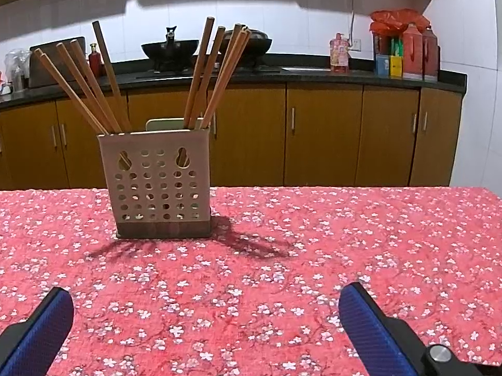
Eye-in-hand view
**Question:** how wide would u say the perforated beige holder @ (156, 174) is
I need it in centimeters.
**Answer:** roughly 13 cm

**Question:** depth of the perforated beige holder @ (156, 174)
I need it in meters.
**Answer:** roughly 0.38 m

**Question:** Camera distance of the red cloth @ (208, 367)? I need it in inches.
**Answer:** roughly 9 in

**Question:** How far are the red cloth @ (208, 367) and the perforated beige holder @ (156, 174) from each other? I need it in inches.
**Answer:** roughly 9 in

